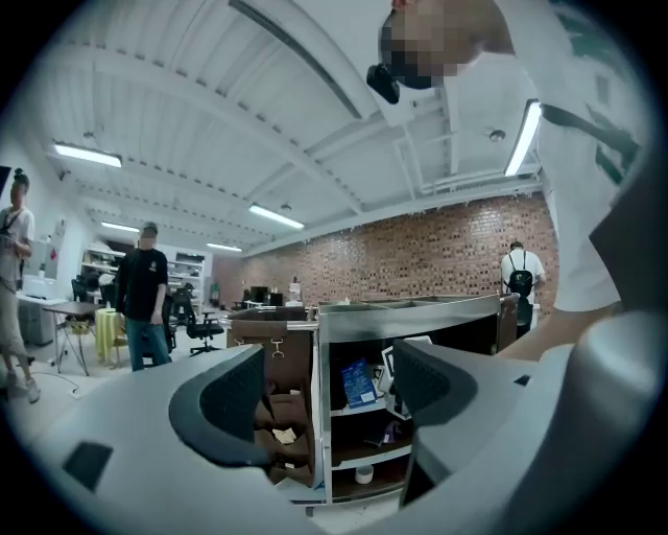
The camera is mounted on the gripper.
Locate a cart with one point.
(403, 313)

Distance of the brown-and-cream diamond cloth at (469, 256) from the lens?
Brown-and-cream diamond cloth not visible

